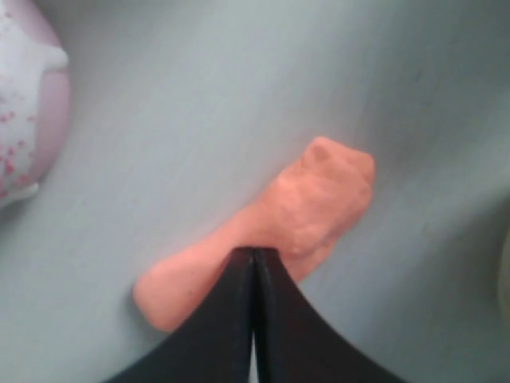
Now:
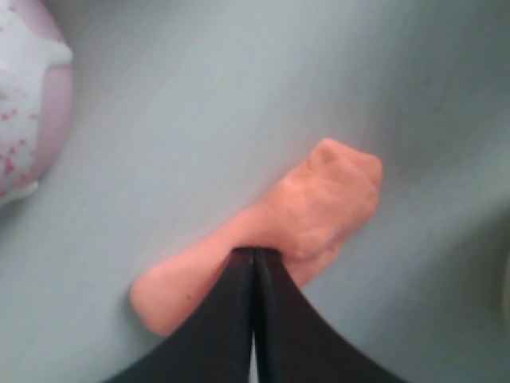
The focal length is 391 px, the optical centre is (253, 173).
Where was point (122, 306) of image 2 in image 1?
[125, 305]
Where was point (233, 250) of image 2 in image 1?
moved
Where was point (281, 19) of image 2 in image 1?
[272, 19]
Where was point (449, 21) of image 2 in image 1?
[437, 18]
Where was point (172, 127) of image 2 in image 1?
[168, 127]
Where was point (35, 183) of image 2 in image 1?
[35, 185]
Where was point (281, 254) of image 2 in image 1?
[278, 251]
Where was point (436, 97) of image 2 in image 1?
[426, 93]
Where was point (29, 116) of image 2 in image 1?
[27, 119]
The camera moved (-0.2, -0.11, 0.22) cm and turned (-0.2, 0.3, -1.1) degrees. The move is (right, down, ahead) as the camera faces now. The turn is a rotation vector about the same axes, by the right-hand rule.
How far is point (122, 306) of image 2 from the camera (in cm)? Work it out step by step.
Same point in image 1: (125, 305)
Lens distortion: small
With the camera's turn undone = (125, 305) rotated by (0.2, -0.3, 1.1) degrees = (120, 301)
Disparity in y = 301 − 306 = -5 px, too small to triangulate
Estimated depth ≈ 12.4 cm
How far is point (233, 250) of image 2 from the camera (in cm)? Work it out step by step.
Same point in image 1: it moved, so can't triangulate
Estimated depth ≈ 11.4 cm
